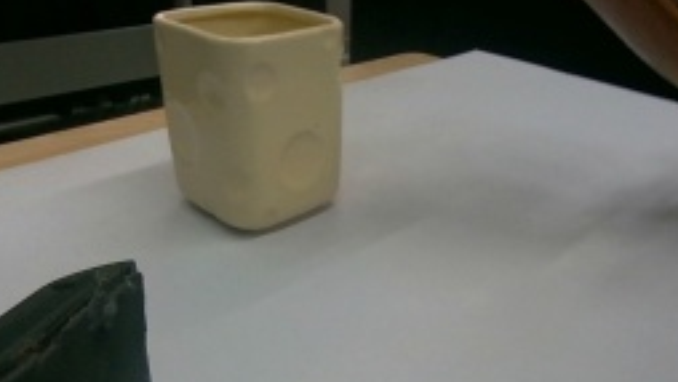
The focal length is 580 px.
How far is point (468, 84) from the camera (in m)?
0.609
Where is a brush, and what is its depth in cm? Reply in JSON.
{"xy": [676, 25], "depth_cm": 28.4}
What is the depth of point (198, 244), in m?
0.325
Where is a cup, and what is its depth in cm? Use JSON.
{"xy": [254, 110], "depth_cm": 29.1}
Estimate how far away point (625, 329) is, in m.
0.284
